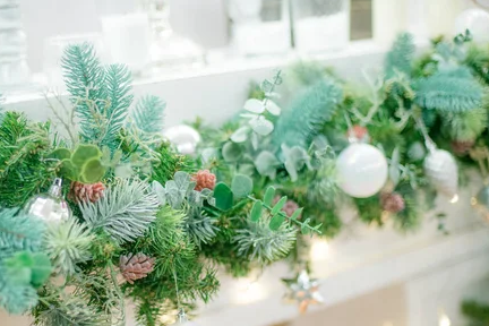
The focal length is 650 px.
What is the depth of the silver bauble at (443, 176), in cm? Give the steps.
Endpoints: (431, 151), (455, 194)
True size: about 6.9 cm
Apparent size = sqrt((455 - 431)^2 + (194 - 151)^2) = 49 px
Distance = focal length * true size / apparent size = 650 * 6.9 / 49 = 91.5 cm
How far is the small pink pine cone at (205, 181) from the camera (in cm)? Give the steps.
Endpoints: (192, 178), (216, 178)
True size: about 2.6 cm
Apparent size = 216 - 192 = 24 px
Distance = focal length * true size / apparent size = 650 * 2.6 / 24 = 70.4 cm
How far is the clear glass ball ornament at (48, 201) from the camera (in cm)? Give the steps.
Endpoints: (55, 177), (55, 223)
True size: about 4.1 cm
Apparent size = 223 - 177 = 46 px
Distance = focal length * true size / apparent size = 650 * 4.1 / 46 = 57.9 cm
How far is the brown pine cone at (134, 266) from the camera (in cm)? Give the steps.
Endpoints: (118, 266), (154, 266)
True size: about 3.5 cm
Apparent size = 154 - 118 = 36 px
Distance = focal length * true size / apparent size = 650 * 3.5 / 36 = 63.2 cm
